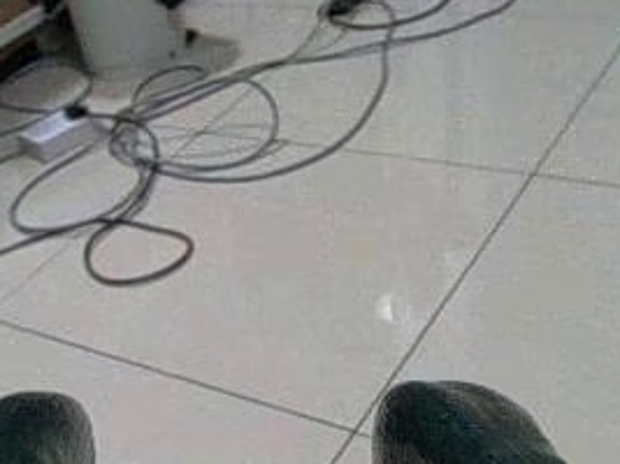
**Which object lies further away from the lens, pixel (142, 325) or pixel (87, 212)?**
Pixel (87, 212).

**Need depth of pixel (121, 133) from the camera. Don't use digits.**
One hundred sixty centimetres.

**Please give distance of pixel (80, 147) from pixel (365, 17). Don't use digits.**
Sixty-one centimetres.

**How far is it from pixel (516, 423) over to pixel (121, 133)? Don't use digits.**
One hundred fifty-six centimetres.

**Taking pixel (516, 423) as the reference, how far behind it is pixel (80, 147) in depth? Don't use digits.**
One hundred forty-nine centimetres.

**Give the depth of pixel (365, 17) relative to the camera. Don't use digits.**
One hundred eighty-six centimetres.

